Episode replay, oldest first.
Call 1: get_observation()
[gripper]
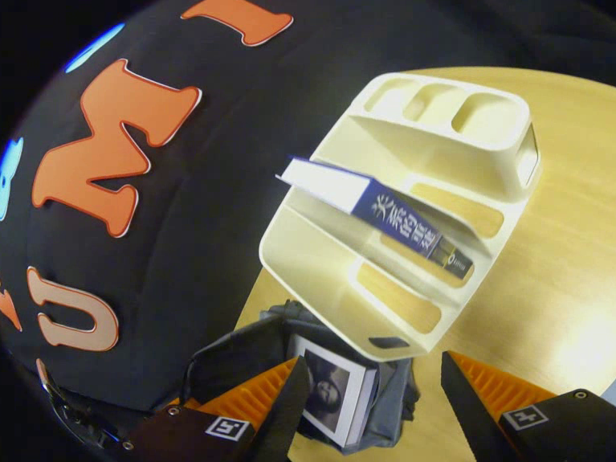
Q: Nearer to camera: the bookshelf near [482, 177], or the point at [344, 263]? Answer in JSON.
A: {"estimate": "bookshelf near [482, 177]"}
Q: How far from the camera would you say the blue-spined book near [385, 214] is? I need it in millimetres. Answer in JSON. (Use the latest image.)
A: {"estimate_mm": 174}
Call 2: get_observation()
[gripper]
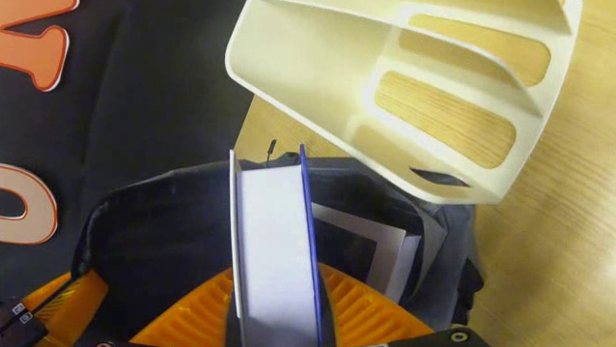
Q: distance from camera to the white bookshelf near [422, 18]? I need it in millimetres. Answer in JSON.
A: {"estimate_mm": 281}
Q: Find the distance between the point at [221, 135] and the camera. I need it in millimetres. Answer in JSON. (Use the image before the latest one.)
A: {"estimate_mm": 496}
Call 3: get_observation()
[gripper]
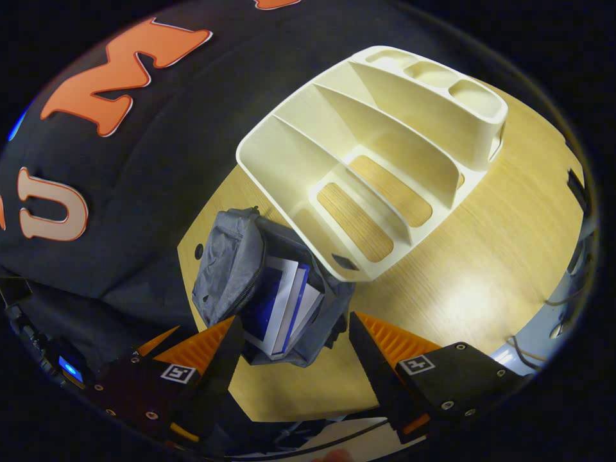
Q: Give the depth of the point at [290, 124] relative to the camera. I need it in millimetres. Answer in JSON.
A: {"estimate_mm": 228}
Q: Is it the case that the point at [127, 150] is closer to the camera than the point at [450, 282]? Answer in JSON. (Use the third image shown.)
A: {"estimate": false}
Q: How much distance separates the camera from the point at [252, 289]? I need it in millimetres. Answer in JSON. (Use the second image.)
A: {"estimate_mm": 118}
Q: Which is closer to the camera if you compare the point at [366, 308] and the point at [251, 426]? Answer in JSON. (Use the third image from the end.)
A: {"estimate": "point at [251, 426]"}
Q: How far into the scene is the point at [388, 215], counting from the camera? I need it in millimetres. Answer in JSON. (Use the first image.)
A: {"estimate_mm": 174}
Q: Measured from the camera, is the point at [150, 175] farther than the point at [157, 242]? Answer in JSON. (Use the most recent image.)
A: {"estimate": false}
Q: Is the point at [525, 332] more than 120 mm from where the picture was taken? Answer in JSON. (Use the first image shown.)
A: {"estimate": true}
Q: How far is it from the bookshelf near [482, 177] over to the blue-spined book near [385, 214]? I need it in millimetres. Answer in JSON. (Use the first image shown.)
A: {"estimate_mm": 178}
